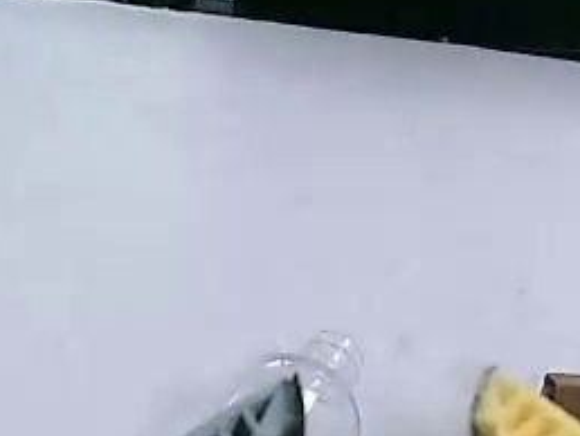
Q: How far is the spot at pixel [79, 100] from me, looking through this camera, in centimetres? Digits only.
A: 48.9
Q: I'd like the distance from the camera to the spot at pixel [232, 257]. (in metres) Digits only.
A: 0.407
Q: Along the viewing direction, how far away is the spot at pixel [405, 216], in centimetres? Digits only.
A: 42.5
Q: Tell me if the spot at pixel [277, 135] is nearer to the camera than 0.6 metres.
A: Yes.
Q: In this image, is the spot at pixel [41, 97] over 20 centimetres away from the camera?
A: Yes.
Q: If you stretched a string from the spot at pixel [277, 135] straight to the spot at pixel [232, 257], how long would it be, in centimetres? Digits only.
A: 8.4
